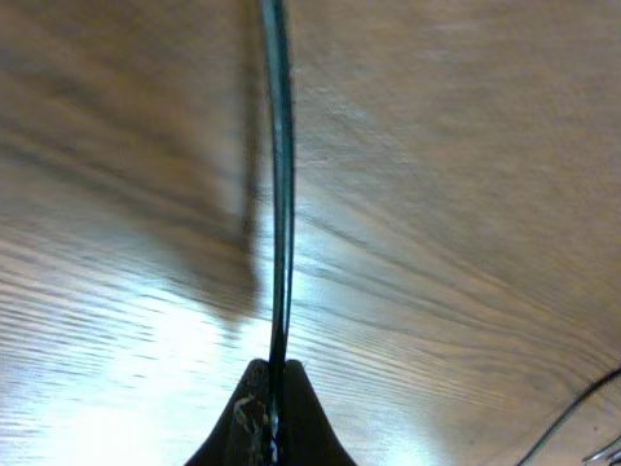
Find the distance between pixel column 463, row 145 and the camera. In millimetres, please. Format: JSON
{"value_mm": 90}

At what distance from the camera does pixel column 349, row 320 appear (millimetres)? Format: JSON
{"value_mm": 116}

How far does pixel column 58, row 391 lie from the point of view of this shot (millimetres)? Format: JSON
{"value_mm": 90}

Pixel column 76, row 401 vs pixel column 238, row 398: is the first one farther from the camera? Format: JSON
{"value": true}

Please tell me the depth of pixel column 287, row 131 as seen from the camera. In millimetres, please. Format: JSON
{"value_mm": 71}

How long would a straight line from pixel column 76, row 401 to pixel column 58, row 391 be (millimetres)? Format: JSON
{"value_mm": 6}

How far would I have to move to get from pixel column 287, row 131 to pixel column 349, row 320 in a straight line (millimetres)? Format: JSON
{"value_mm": 63}

